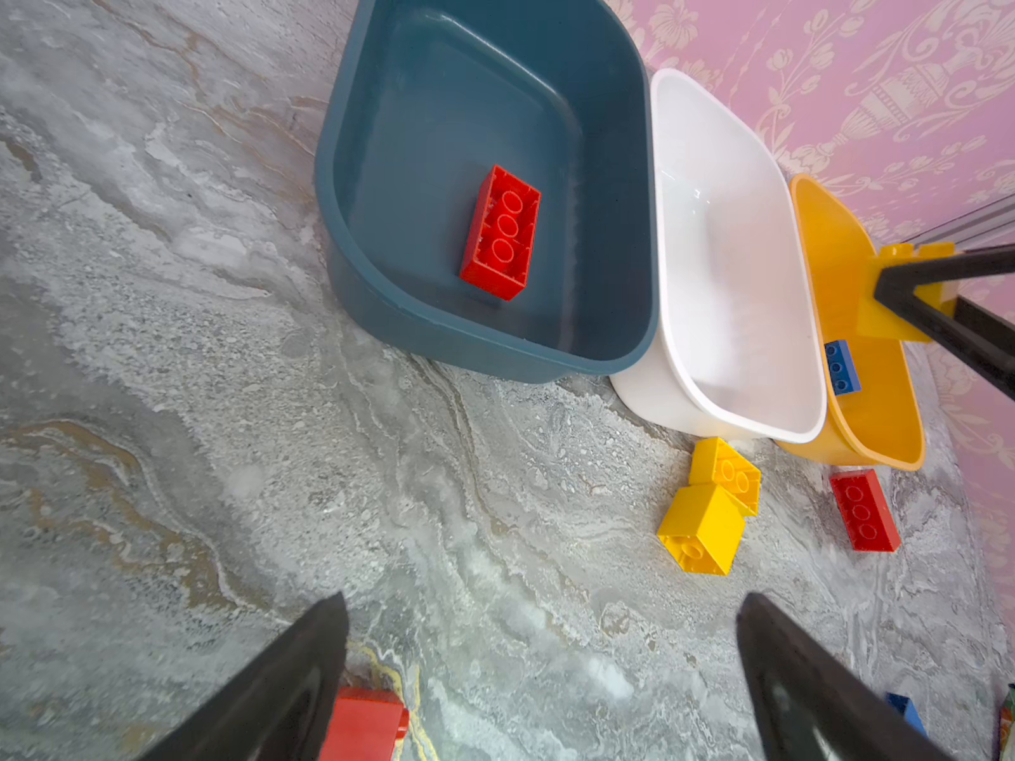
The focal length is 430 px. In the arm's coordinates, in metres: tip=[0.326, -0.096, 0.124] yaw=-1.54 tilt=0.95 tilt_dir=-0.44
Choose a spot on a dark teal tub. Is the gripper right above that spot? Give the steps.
Dark teal tub: at (473, 85)
Where the gripper would land: (395, 582)
Gap right in the picture ≈ 0.019 m
Gap up in the picture ≈ 0.277 m
Picture right, in the arm's axes = (cos(yaw), sin(yaw)) = (cos(-1.54), sin(-1.54)) = (0.031, -1.000)
Picture up, in the arm's axes = (-sin(yaw), cos(yaw)) = (1.000, 0.031)
Move = gap right × picture right + gap up × picture up = 0.019 × (0.031, -1.000) + 0.277 × (1.000, 0.031) = (0.278, -0.010) m
Target = tip + move = (0.326, -0.096) + (0.278, -0.010) = (0.604, -0.106) m
Distance to move = √(0.278² + (-0.010)²) = 0.278 m
Lined up (within 0.02 m)? 0.278 ≥ 0.02, so no
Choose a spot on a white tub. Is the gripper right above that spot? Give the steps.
White tub: at (727, 376)
Where the gripper would land: (395, 582)
Gap right in the picture ≈ 0.249 m
Gap up in the picture ≈ 0.130 m
Picture right, in the arm's axes = (cos(yaw), sin(yaw)) = (cos(-1.54), sin(-1.54)) = (0.031, -1.000)
Picture up, in the arm's axes = (-sin(yaw), cos(yaw)) = (1.000, 0.031)
Move = gap right × picture right + gap up × picture up = 0.249 × (0.031, -1.000) + 0.130 × (1.000, 0.031) = (0.138, -0.245) m
Target = tip + move = (0.326, -0.096) + (0.138, -0.245) = (0.464, -0.341) m
Distance to move = √(0.138² + (-0.245)²) = 0.281 m
Lined up (within 0.02 m)? 0.281 ≥ 0.02, so no
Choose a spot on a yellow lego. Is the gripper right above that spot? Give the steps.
Yellow lego: at (719, 466)
Where the gripper would land: (395, 582)
Gap right in the picture ≈ 0.200 m
Gap up in the picture ≈ 0.057 m
Picture right, in the arm's axes = (cos(yaw), sin(yaw)) = (cos(-1.54), sin(-1.54)) = (0.031, -1.000)
Picture up, in the arm's axes = (-sin(yaw), cos(yaw)) = (1.000, 0.031)
Move = gap right × picture right + gap up × picture up = 0.200 × (0.031, -1.000) + 0.057 × (1.000, 0.031) = (0.063, -0.198) m
Target = tip + move = (0.326, -0.096) + (0.063, -0.198) = (0.389, -0.294) m
Distance to move = √(0.063² + (-0.198)²) = 0.208 m
Lined up (within 0.02 m)? 0.208 ≥ 0.02, so no
